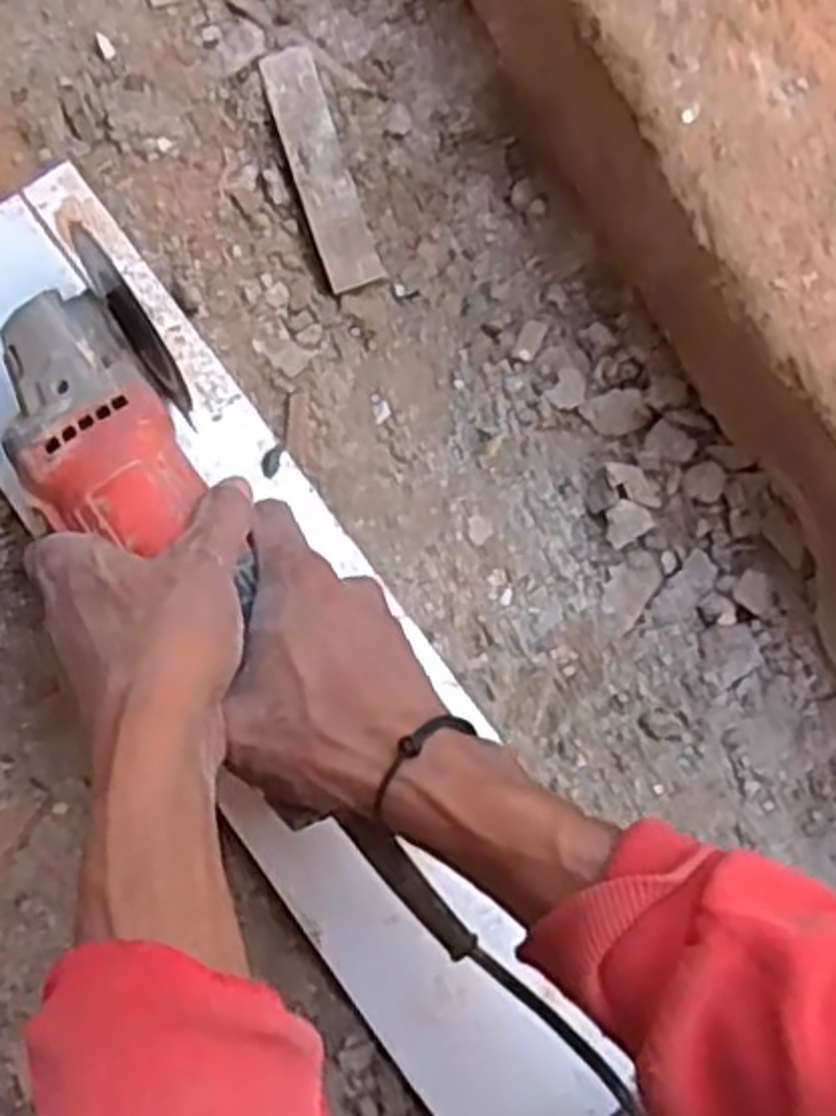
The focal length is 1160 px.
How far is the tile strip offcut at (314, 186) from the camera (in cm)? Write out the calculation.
Endpoints: (280, 49), (360, 290)
Actual size ≈ 12.6 cm
Size in the image = √((360 - 280)² + (290 - 49)²) = 254 px
Distance from the camera = focal length × actual size / size in the image = 1160 × 12.6 / 254 = 57.5 cm
